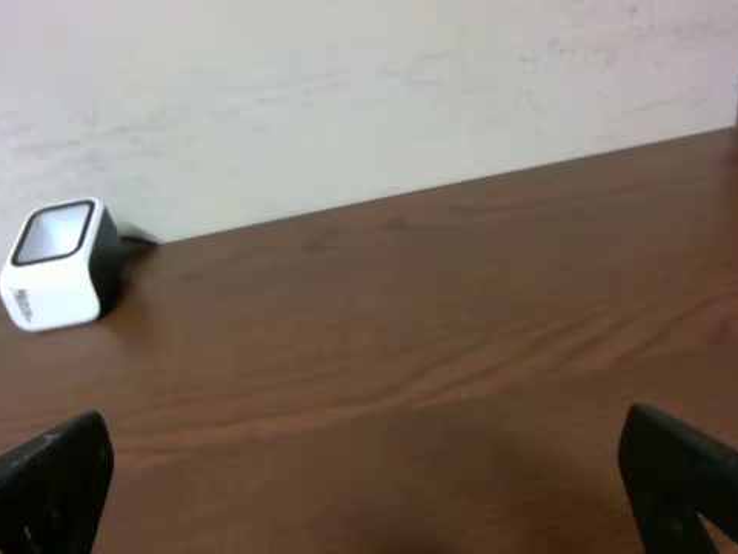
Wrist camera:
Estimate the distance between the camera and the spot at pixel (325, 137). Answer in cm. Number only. 56.4
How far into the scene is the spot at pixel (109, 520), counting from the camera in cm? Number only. 28.4
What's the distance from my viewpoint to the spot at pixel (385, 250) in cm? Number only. 50.6
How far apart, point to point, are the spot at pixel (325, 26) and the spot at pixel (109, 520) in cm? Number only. 46.8
